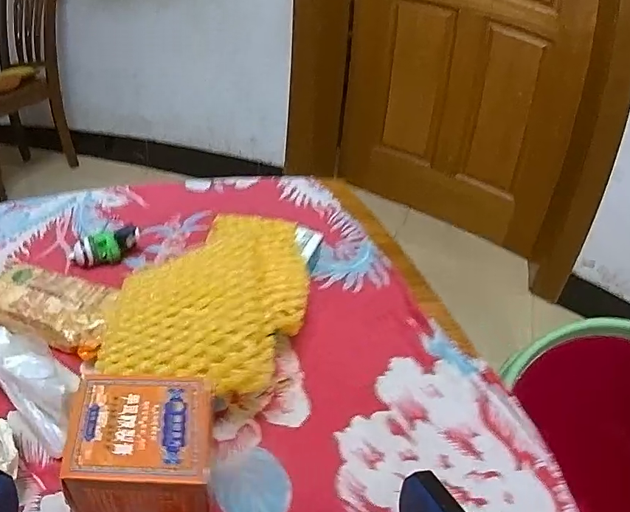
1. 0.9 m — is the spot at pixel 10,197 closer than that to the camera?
nope
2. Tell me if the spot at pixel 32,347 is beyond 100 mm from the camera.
yep
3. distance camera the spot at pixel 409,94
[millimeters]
1488 mm
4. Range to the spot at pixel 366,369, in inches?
9.1 in
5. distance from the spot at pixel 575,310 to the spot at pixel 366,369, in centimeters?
136.2 cm
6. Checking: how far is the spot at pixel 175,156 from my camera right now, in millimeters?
1654 mm
